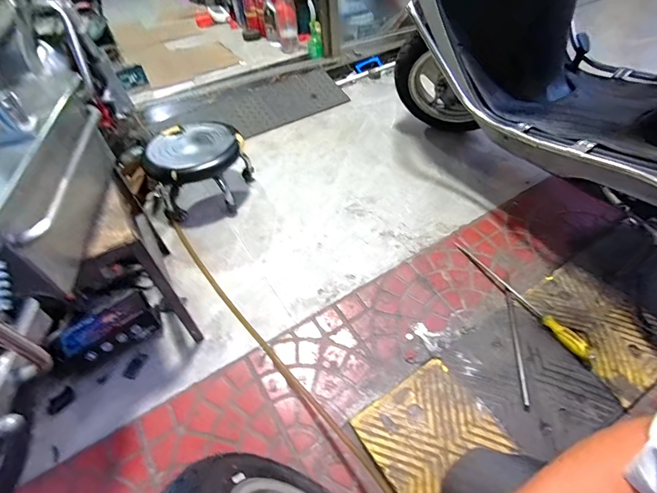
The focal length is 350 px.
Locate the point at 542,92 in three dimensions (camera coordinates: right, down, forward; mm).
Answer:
(600, -434, 979)

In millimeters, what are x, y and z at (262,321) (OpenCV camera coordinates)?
(-167, 190, 883)

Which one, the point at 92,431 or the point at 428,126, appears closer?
the point at 92,431

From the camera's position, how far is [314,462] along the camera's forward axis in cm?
70.1

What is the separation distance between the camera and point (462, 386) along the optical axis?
75.7 centimetres

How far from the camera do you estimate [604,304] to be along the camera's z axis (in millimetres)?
864

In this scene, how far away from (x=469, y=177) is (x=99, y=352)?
47.38 inches

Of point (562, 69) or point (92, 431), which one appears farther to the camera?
point (562, 69)

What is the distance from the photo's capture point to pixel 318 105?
1662 mm

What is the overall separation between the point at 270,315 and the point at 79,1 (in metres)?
1.90

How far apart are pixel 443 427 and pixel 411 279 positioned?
37.1cm

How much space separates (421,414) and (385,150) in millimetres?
947

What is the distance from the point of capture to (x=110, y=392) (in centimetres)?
79.6

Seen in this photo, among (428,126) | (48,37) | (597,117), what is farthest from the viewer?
(428,126)

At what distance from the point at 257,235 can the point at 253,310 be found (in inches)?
10.99

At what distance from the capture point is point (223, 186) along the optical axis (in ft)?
3.63

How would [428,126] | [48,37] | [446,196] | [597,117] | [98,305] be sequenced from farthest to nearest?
[428,126]
[446,196]
[98,305]
[597,117]
[48,37]

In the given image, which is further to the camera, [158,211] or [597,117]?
[158,211]

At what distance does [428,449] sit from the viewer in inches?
26.69

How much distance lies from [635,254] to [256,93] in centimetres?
156.3

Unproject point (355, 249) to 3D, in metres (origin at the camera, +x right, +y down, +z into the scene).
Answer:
(0.080, 0.009, 1.034)

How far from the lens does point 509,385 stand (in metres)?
0.75

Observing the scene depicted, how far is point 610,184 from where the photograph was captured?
75.9 cm
